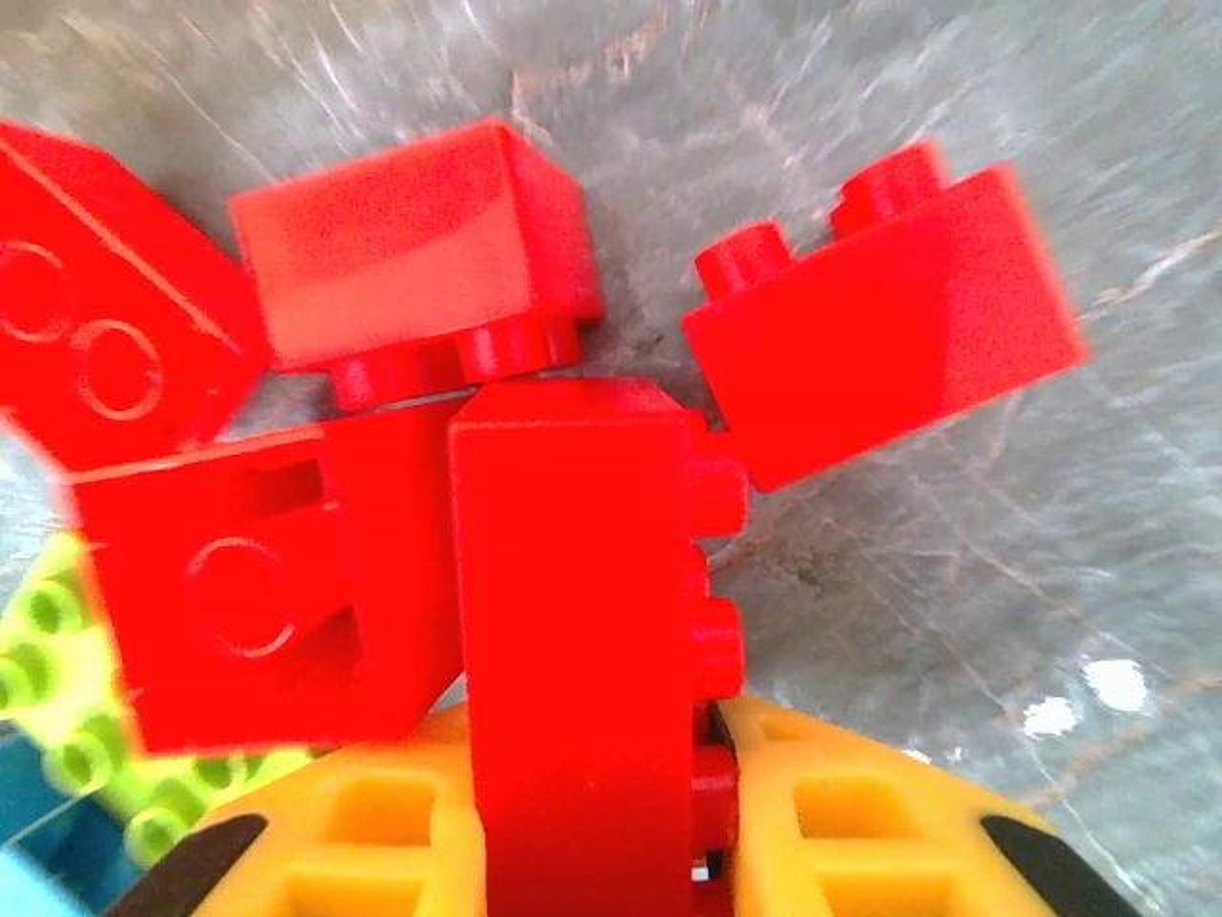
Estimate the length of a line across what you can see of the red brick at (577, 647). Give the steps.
True size ≈ 2.5 cm
Edge pixels: (463, 647), (741, 647)
Size in pixels = 741 - 463 = 278 px
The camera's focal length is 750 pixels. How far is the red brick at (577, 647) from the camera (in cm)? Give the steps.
Distance = focal length * true size / size in pixels = 750 * 2.5 / 278 = 6.7 cm
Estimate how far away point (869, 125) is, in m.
0.09
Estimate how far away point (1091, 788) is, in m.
0.10
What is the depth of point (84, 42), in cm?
11.4
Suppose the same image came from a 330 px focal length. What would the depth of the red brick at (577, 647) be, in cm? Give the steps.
Distance = focal length * true size / size in pixels = 330 * 2.5 / 278 = 3.0 cm
